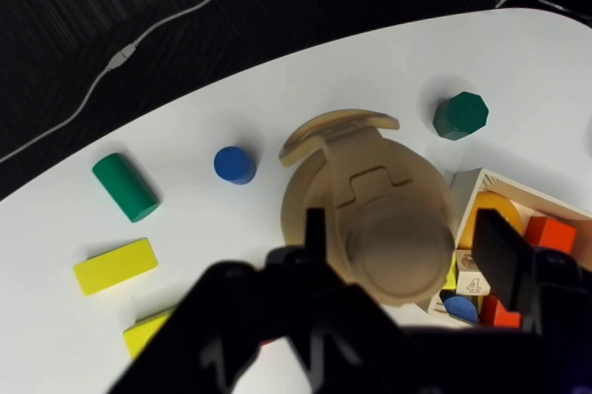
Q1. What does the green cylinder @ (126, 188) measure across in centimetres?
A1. 3.3 centimetres

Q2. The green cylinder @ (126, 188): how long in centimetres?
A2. 6.5 centimetres

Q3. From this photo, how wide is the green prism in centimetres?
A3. 5.1 centimetres

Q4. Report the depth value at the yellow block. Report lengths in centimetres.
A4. 40.0 centimetres

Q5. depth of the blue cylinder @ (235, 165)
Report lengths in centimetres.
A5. 35.8 centimetres

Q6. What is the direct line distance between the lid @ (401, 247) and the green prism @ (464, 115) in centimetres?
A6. 26.7 centimetres

